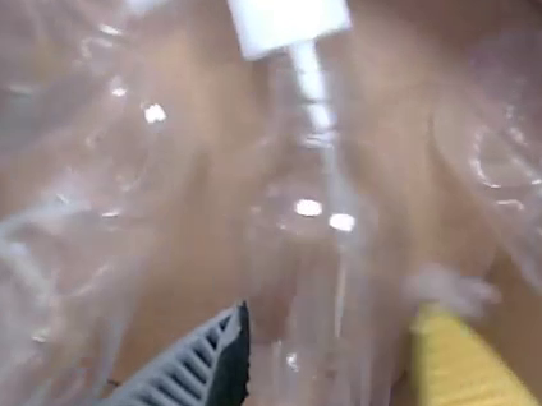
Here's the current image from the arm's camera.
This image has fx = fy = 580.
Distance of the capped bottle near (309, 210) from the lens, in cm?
Roughly 13.9 cm
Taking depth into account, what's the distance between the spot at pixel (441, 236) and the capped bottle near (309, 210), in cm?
Roughly 3.8 cm
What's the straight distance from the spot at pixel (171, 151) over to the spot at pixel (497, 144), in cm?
Roughly 8.0 cm
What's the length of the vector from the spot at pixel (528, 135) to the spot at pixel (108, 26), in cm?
Roughly 10.2 cm
